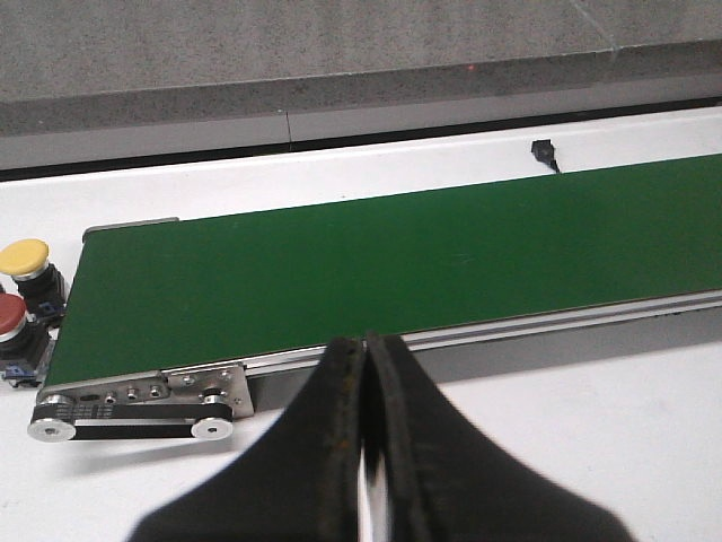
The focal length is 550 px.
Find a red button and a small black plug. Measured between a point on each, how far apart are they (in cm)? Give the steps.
Red button: pixel (12, 321), depth ≈ 39.7 cm
Small black plug: pixel (545, 149), depth ≈ 62.5 cm
Difference in the image plane ≈ 48.3 cm
Depth difference = 62.5 − 39.7 = 22.8 cm
Distance = √(difference in the image plane² + depth difference²) = √(48.3² + 22.8²) = 53.4 cm
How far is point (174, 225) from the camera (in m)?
0.468
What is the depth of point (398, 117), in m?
0.647
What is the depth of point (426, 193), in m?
0.488
